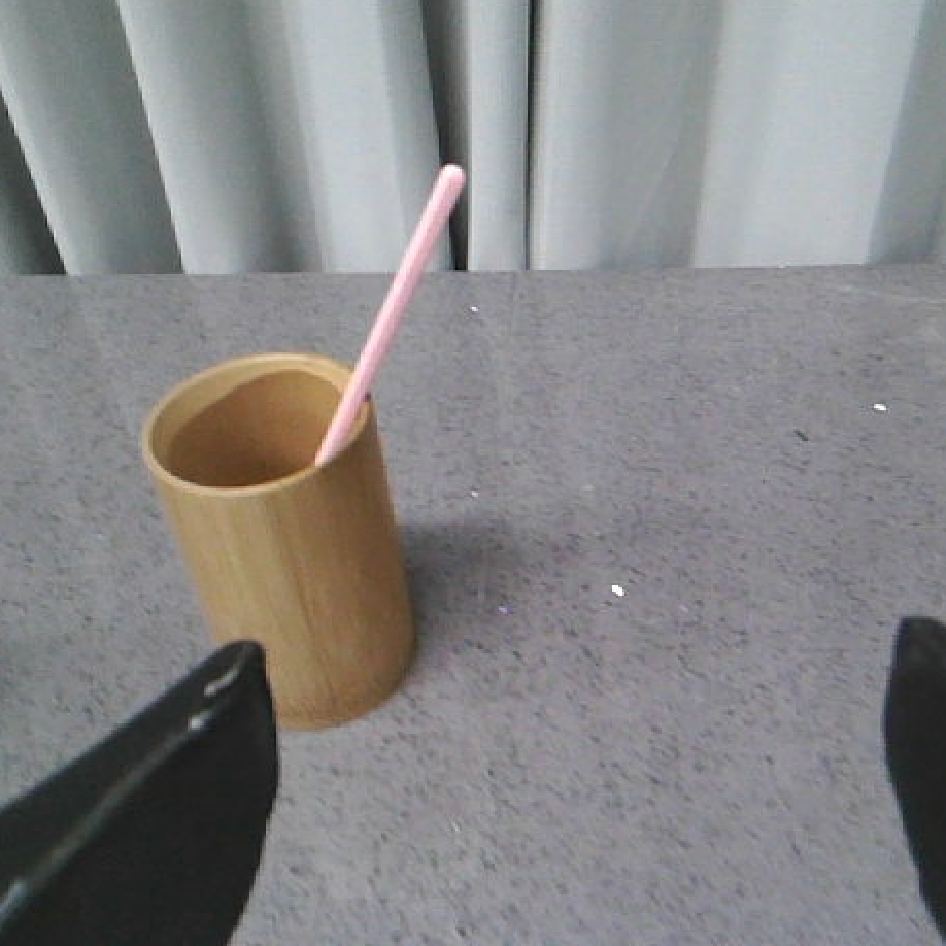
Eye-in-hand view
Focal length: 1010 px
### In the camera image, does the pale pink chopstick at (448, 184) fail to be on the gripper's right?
Yes.

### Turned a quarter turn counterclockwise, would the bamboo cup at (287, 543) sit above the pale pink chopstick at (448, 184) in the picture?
No.

